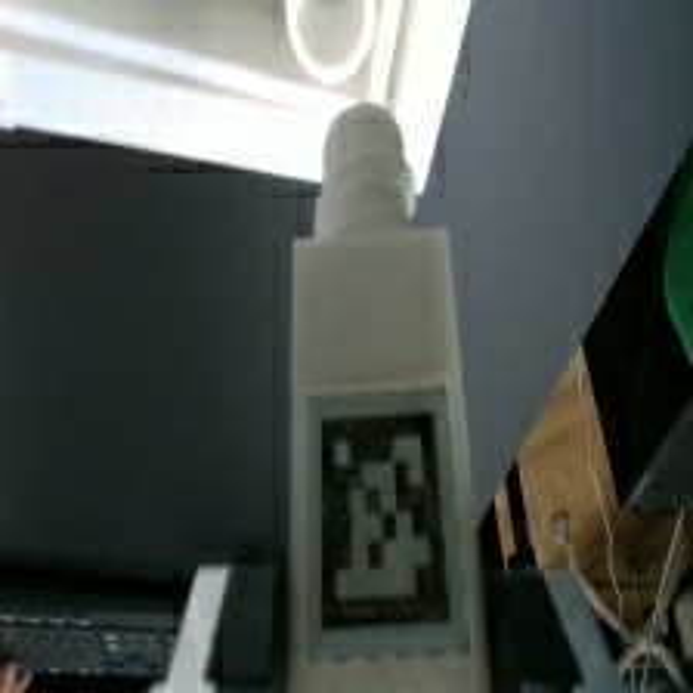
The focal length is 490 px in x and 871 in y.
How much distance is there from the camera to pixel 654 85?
0.786ft

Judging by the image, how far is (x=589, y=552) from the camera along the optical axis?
2201mm

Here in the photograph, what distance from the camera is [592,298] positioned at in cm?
31.4

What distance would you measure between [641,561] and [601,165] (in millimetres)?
2509

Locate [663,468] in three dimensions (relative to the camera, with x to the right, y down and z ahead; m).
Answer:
(0.633, 0.146, 0.995)

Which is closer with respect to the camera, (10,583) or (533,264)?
(533,264)

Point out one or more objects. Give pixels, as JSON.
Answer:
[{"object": "held leg", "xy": [372, 372]}]

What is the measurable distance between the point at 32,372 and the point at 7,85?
0.165m

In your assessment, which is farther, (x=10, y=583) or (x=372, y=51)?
(x=10, y=583)

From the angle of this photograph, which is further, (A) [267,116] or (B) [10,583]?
(B) [10,583]

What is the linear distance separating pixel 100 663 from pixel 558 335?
499mm

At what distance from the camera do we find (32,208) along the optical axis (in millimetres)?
252

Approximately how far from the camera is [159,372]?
32.2 centimetres

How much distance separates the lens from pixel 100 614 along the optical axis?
1.534 feet

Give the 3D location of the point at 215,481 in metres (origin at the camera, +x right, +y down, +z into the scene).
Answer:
(-0.110, 0.063, 0.394)

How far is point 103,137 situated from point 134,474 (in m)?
0.223

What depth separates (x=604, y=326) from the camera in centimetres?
118.0

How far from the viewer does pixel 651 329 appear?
3.463ft
